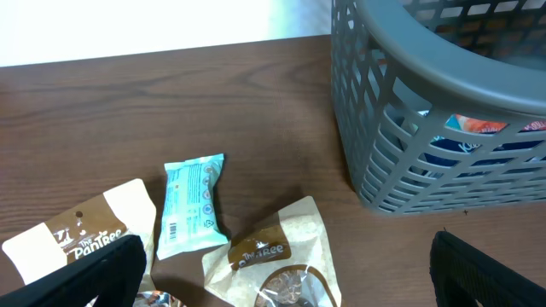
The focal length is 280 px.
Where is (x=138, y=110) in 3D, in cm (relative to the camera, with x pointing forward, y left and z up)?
(47.2, 23.3, 7.5)

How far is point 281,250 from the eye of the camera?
11.84 inches

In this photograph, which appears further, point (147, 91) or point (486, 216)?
point (147, 91)

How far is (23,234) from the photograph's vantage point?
12.00 inches

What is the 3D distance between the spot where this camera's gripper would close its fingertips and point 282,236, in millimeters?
220

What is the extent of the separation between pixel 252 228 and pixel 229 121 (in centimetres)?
18.6

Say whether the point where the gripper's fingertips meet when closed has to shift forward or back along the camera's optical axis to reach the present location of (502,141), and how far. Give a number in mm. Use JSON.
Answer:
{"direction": "forward", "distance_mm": 54}

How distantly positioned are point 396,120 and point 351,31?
0.092m

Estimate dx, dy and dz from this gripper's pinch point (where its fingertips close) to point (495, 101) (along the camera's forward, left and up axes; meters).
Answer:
(0.002, -0.080, 0.053)

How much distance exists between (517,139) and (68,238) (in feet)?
1.365

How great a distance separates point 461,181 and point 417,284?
0.167m

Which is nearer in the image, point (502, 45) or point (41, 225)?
point (41, 225)

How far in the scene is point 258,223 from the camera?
344 millimetres

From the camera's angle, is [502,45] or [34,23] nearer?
[502,45]

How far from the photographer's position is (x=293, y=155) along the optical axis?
40.8 centimetres

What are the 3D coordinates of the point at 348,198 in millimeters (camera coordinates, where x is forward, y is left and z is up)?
(370, -98, -59)

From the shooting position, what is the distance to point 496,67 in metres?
0.100

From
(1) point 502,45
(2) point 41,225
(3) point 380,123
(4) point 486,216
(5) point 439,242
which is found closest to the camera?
(5) point 439,242

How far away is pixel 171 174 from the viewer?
1.262 ft

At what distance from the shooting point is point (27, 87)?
51.8 centimetres

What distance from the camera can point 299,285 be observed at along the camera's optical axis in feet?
0.934

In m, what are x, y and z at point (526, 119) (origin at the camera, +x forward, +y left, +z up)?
(0.126, -0.115, 0.016)

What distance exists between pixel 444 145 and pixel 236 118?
33.1cm

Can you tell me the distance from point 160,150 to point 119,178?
0.070 m

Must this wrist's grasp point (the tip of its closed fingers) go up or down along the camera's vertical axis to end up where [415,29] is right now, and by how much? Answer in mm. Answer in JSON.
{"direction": "up", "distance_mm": 85}

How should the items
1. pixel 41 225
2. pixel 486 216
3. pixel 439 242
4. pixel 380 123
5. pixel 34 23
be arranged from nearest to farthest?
pixel 439 242, pixel 380 123, pixel 41 225, pixel 486 216, pixel 34 23

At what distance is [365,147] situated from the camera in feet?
0.806
